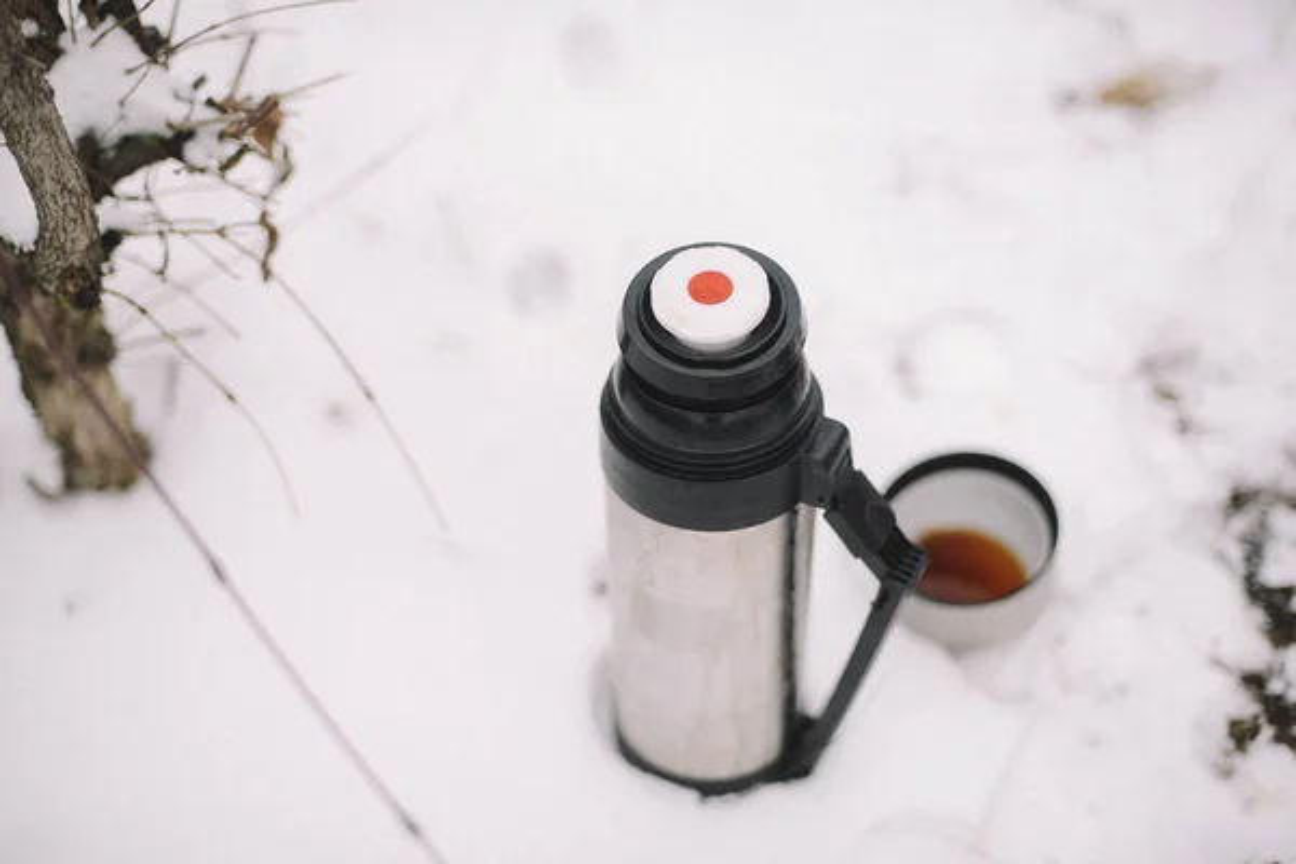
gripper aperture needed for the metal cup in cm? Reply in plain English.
A gripper closing on the metal cup needs an opening of about 8.9 cm.
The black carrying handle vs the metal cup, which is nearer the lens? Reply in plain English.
Between the black carrying handle and the metal cup, the lens is nearest to the black carrying handle.
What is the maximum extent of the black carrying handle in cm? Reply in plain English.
The overall length of the black carrying handle works out to 17.0 cm.
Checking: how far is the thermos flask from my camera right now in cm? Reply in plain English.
The range from the camera to the thermos flask is 90.2 cm.
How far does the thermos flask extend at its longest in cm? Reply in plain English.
The overall length of the thermos flask works out to 26.3 cm.
